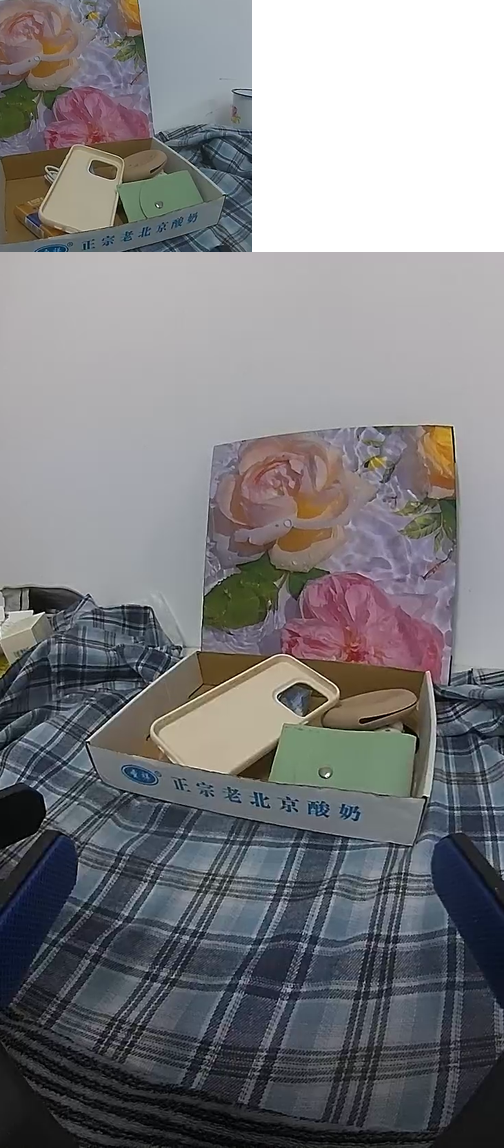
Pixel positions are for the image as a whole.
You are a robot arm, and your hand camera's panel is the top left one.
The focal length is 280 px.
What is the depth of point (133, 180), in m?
0.346
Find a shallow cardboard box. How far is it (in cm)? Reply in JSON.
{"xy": [113, 245], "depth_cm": 25.6}
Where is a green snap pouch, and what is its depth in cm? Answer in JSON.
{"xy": [159, 195], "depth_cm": 30.4}
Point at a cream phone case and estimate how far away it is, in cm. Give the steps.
Location: (82, 191)
Edges: (51, 184), (119, 197)
Size in pixels = √((119 - 51)² + (197 - 184)²) = 69 px
True size ≈ 7.6 cm
Depth = focal length · true size / size in pixels = 280 · 7.6 / 69 = 30.8 cm
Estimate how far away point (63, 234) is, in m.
0.260
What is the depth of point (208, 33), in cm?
54.9
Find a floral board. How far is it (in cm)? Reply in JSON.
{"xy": [61, 77], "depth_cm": 44.2}
